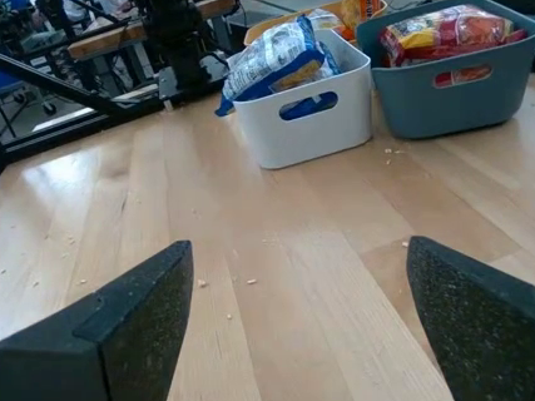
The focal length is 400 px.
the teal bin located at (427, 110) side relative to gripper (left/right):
right
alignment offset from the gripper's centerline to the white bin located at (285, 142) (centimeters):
1 to the right, 4 down
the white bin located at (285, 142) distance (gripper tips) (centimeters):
31
